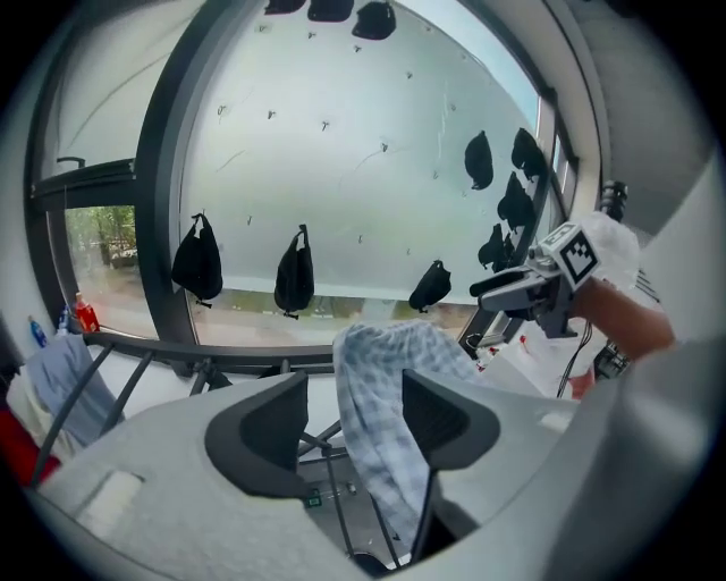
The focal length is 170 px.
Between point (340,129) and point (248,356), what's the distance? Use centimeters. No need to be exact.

approx. 59cm

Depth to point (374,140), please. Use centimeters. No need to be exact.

approx. 43cm

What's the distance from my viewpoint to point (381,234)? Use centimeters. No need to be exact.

approx. 59cm

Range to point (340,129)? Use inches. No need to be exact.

approx. 15in

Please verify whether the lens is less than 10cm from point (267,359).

no

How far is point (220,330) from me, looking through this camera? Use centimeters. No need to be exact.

approx. 58cm

